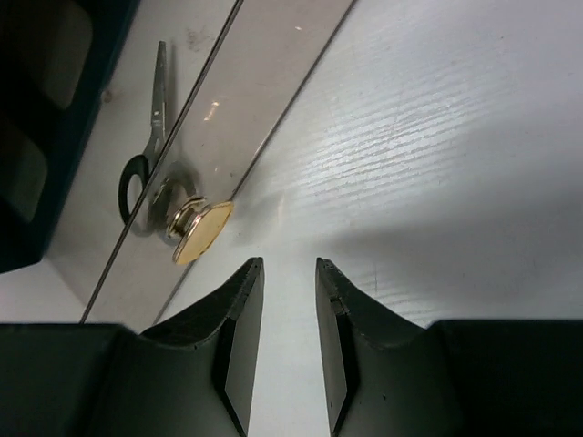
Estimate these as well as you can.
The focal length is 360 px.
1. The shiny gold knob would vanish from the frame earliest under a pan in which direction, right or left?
Right.
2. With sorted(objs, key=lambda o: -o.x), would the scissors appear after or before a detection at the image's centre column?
After.
